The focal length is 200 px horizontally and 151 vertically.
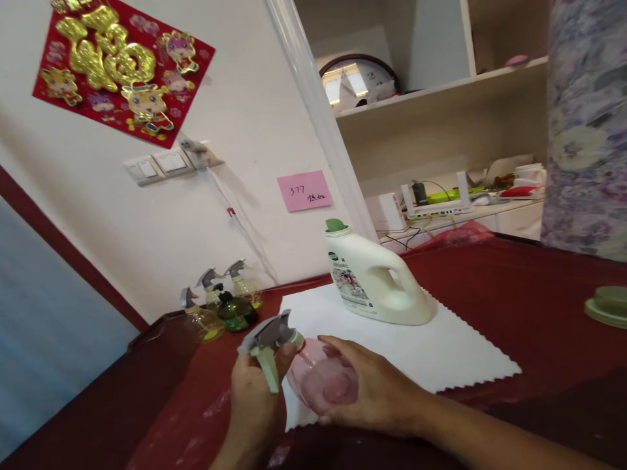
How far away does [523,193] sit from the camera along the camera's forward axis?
0.714 m

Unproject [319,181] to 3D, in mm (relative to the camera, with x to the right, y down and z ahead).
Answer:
(17, -211, 605)

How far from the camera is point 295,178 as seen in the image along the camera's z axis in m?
0.602

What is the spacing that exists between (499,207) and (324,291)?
711 mm

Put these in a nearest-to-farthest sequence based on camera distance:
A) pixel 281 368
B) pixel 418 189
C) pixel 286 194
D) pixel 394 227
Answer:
pixel 281 368, pixel 286 194, pixel 394 227, pixel 418 189

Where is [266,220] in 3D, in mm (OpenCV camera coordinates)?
(-146, -58, 636)

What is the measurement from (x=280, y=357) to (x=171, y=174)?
2.129 feet

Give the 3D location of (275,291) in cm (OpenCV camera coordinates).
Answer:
(-13.0, 25.4, 69.5)

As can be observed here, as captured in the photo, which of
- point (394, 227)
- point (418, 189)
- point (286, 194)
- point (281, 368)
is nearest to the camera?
point (281, 368)

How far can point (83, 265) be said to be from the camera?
68.0cm

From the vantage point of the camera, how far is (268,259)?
681mm

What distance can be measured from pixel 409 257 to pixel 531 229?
20.22 inches

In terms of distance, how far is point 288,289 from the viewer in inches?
26.91

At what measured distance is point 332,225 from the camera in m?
0.408

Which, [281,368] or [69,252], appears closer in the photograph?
[281,368]

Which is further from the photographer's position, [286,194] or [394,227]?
[394,227]

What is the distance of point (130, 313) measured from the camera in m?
0.762

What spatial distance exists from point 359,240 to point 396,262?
3.23 inches

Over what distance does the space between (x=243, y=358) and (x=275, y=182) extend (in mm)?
538

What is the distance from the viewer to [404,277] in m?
0.365

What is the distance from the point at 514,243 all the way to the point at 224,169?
896 mm

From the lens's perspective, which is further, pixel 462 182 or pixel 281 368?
pixel 462 182

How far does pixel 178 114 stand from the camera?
1.741 feet
